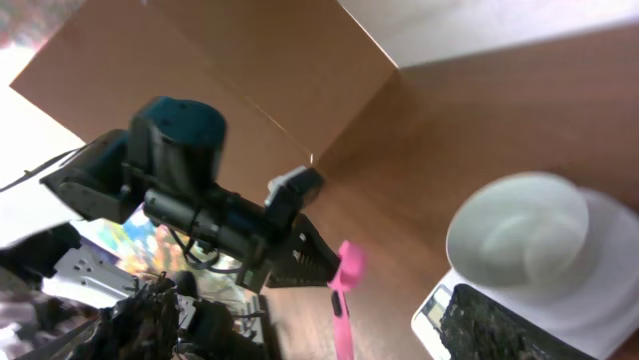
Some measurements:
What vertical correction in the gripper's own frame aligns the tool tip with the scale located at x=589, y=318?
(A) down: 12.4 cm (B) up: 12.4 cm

A

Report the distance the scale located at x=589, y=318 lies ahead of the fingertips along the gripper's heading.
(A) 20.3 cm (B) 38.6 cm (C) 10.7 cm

C

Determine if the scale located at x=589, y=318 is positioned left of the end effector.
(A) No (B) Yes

A

